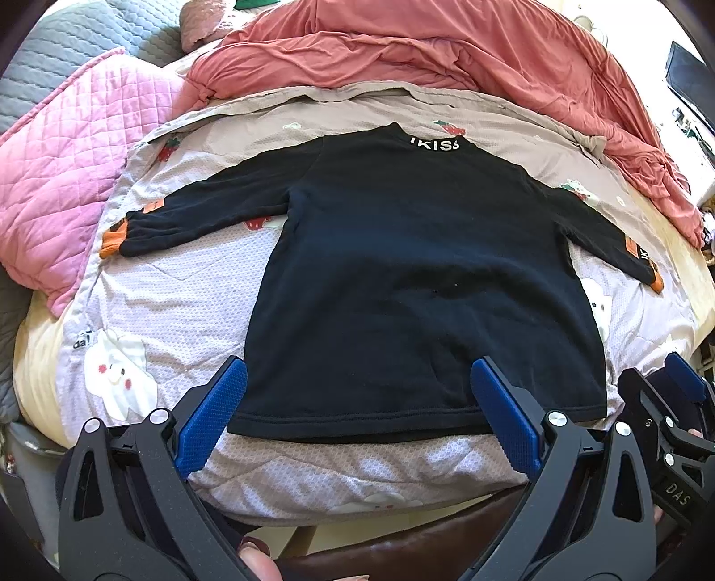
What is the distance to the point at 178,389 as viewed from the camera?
215 millimetres

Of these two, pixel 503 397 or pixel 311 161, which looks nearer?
pixel 503 397

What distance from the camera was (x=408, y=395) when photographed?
22.0 cm

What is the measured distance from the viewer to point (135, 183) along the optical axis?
0.355 metres

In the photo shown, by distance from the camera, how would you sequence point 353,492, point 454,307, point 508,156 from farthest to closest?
point 508,156 → point 454,307 → point 353,492

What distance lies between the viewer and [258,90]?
0.492 m

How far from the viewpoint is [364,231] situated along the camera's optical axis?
30.9cm

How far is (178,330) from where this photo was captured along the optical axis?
0.809ft

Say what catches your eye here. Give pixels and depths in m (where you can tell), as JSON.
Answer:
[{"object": "pink quilt", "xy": [54, 170]}, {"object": "black shirt", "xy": [416, 286], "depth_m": 0.273}]

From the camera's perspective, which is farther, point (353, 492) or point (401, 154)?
point (401, 154)

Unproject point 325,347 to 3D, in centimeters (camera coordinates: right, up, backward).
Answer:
(-2.9, -5.5, -24.1)

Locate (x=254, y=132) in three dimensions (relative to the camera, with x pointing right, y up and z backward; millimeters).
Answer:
(-192, 287, -434)

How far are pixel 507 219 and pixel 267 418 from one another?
0.380 meters

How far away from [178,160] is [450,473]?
0.602m

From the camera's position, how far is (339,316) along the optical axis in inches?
10.05

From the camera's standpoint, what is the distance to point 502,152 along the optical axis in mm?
446

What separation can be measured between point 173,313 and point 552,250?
0.495m

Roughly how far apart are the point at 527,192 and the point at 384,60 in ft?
1.499
